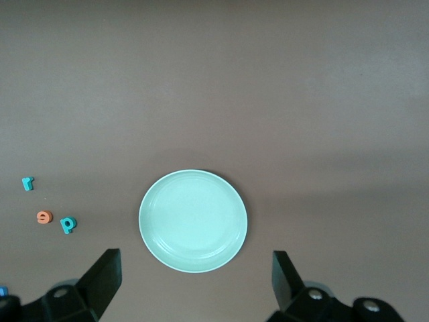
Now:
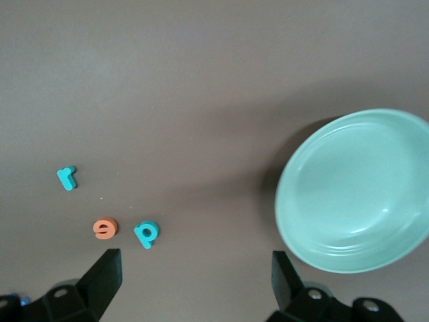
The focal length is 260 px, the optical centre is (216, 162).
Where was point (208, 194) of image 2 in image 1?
[106, 205]
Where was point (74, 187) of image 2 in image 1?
[30, 189]
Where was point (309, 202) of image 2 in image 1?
[167, 221]
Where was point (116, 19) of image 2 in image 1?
[65, 102]
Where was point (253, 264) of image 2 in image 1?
[132, 257]
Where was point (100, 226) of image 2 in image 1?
[41, 215]
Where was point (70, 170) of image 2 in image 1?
[30, 179]
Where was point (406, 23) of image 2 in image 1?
[223, 123]
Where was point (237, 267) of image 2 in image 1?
[122, 257]
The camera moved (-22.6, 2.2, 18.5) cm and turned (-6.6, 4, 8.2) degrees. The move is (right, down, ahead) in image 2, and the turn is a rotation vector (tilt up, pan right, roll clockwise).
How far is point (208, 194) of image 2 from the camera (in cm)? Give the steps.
Match in image 1: (106, 205)
Lens distortion: small
With the camera's turn undone = (106, 205) rotated by (6.6, -4, -8.2) degrees = (91, 192)
Shift in x = 91 − 208 = -117 px
Pixels from centre = 91 − 216 = -125 px
Depth = (focal length × move right − pixels from centre × move ahead) ÷ shift = (260 × (-22.6) − (-125) × 18.5) ÷ (-117) = (-5876 − (-2312.5)) ÷ (-117) = -3563.5 ÷ (-117) = 30.5 cm
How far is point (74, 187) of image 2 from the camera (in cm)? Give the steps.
Match in image 1: (30, 189)
Lens distortion: small
With the camera's turn undone = (30, 189) rotated by (6.6, -4, -8.2) degrees = (7, 188)
Shift in x = 7 − 74 = -67 px
Pixels from centre = 7 − 216 = -209 px
Depth = (focal length × move right − pixels from centre × move ahead) ÷ shift = (260 × (-22.6) − (-209) × 18.5) ÷ (-67) = (-5876 − (-3866.5)) ÷ (-67) = -2009.5 ÷ (-67) = 30.0 cm
